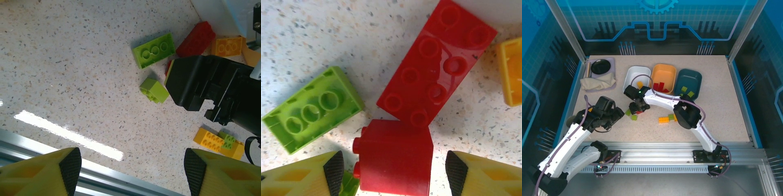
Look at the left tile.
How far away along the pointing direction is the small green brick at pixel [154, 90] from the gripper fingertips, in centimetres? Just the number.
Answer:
14
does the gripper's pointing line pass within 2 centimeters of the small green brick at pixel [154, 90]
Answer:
nope
